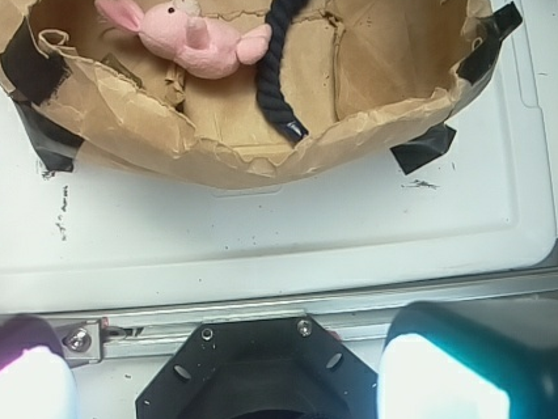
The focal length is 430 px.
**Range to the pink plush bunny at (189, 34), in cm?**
23.9 cm

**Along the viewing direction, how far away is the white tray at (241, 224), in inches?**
11.2 in

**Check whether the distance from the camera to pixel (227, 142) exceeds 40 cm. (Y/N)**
N

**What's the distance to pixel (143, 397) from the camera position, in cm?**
26.1 cm

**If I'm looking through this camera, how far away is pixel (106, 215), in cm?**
27.4 cm

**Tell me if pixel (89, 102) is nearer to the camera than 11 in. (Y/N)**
Y

